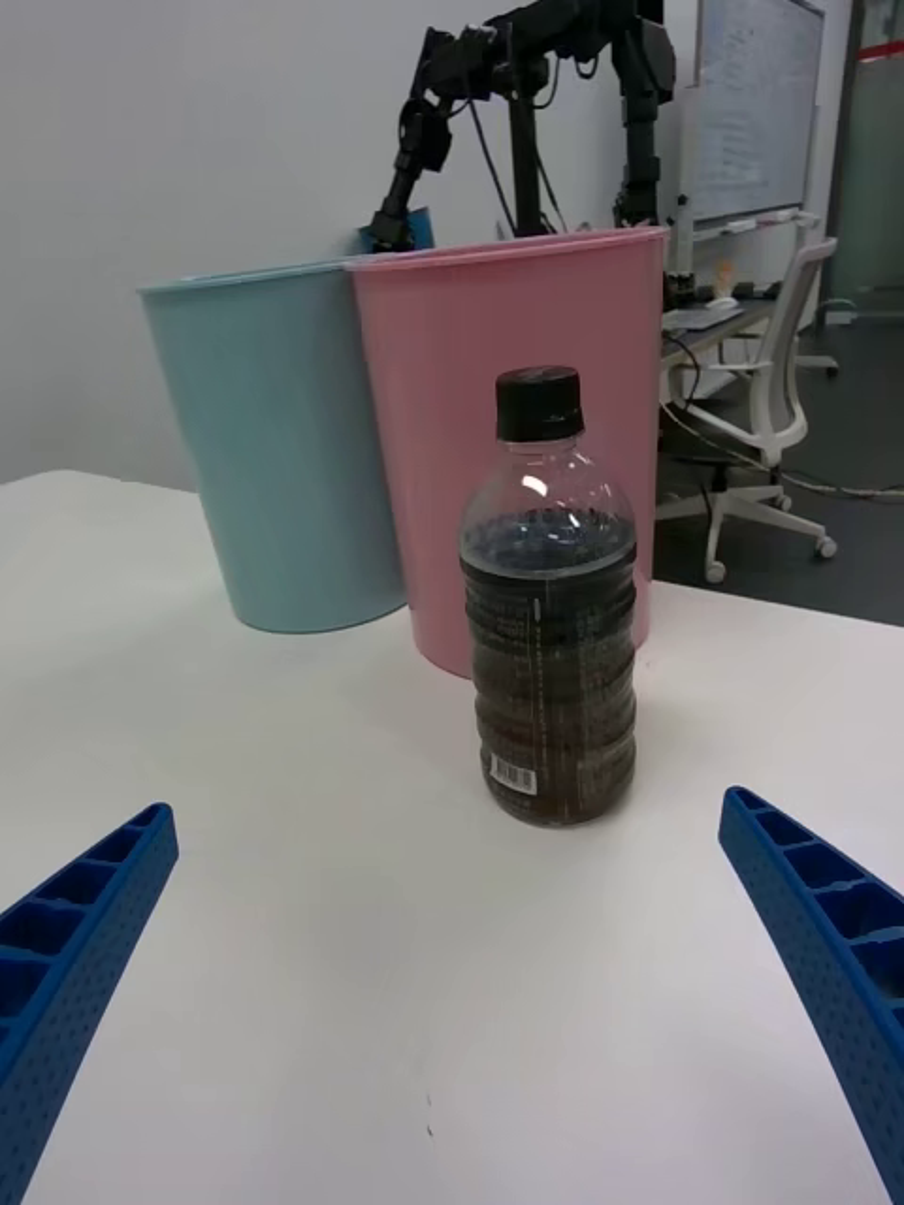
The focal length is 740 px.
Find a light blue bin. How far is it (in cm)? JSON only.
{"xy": [274, 445], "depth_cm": 43.4}
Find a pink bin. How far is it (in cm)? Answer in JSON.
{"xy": [437, 415], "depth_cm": 35.3}
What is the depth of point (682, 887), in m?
0.279
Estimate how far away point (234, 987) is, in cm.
26.1
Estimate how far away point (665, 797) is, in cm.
32.3
